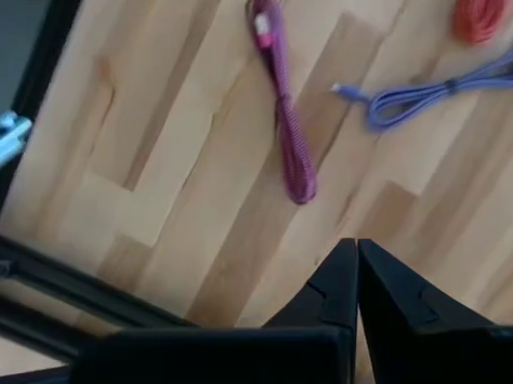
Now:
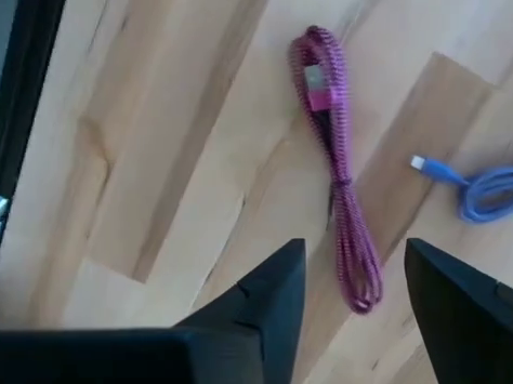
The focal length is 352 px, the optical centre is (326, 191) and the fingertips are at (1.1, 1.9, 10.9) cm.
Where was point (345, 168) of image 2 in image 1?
[284, 86]
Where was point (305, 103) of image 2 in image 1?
[256, 43]
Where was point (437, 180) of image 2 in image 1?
[352, 102]
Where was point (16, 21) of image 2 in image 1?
out of view
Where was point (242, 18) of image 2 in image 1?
out of view
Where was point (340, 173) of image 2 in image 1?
[280, 91]
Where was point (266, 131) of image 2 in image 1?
[229, 67]
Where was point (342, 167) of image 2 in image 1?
[282, 85]
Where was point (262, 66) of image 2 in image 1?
[227, 20]
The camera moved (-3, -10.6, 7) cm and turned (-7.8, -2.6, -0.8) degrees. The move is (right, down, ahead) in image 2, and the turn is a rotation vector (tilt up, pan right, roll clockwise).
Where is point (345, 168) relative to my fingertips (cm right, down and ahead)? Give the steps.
Same point in image 1: (284, 86)
Lens distortion: small
Corrected for the turn = (284, 86) rotated by (7.8, 2.6, 0.8) degrees = (300, 31)
Disparity in y = 31 - 168 = -137 px
Pixels from centre = 31 - 191 = -160 px
Depth = (focal length × move down - pixels from centre × move ahead) / disparity = (352 × (-10.6) - (-160) × 7) / (-137) = (-3731.2 - (-1120)) / (-137) = -2611.2 / (-137) = 19.1 cm
Right of the camera = (x - centre x) × depth / focal length = (345 - 326) × 19.1 / 352 = 1.0 cm
Down from the camera = (y - centre y) × depth / focal length = (168 - 191) × 19.1 / 352 = -1.2 cm
Offset = (right, down, depth) - fingertips = (1.0, -1.2, 19.1) - (1.1, 1.9, 10.9) = (-0.1, -3.1, 8.2) cm
Is that point where the fingertips would close? no
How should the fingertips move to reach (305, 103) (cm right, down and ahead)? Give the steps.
Same point in image 1: (256, 43)
Lens distortion: small
Corrected for the turn = (256, 43) rotated by (7.8, 2.6, 0.8) degrees = (271, -17)
Disparity in y = -17 - 103 = -120 px
Pixels from centre = -17 - 191 = -208 px
Depth = (focal length × move down - pixels from centre × move ahead) / disparity = (352 × (-10.6) - (-208) × 7) / (-120) = (-3731.2 - (-1456)) / (-120) = -2275.2 / (-120) = 19.0 cm
Right of the camera = (x - centre x) × depth / focal length = (305 - 326) × 19.0 / 352 = -1.1 cm
Down from the camera = (y - centre y) × depth / focal length = (103 - 191) × 19.0 / 352 = -4.8 cm
Offset = (right, down, depth) - fingertips = (-1.1, -4.8, 19.0) - (1.1, 1.9, 10.9) = (-2.2, -6.7, 8.1) cm
Is that point where the fingertips would close? no
